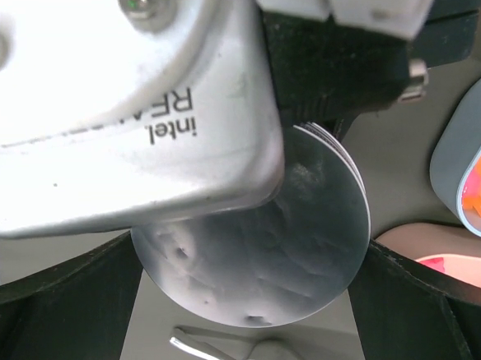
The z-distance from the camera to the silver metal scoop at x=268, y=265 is 11.7 cm.
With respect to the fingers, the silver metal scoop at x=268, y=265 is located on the right.
